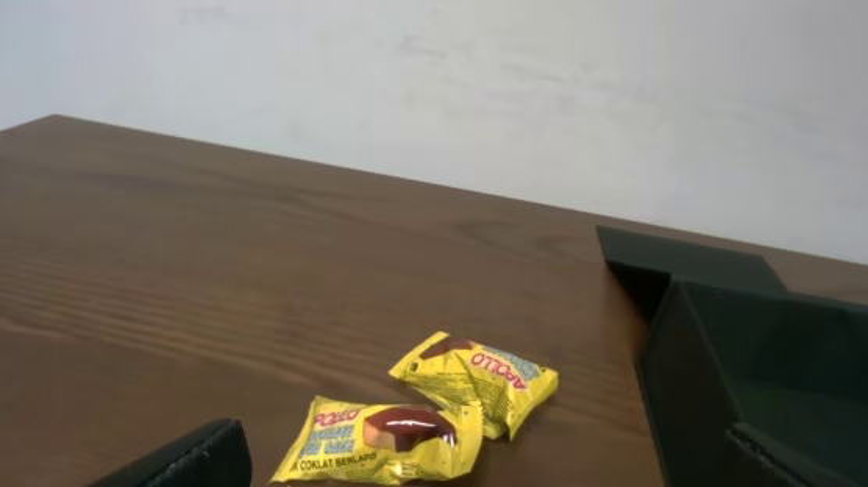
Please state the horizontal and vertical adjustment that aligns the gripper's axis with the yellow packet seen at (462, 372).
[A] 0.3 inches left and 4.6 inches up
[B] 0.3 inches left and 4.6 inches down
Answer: [B]
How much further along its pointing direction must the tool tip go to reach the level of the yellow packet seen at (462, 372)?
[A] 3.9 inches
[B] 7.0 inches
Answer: [B]
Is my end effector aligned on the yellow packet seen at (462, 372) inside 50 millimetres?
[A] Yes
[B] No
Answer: [B]
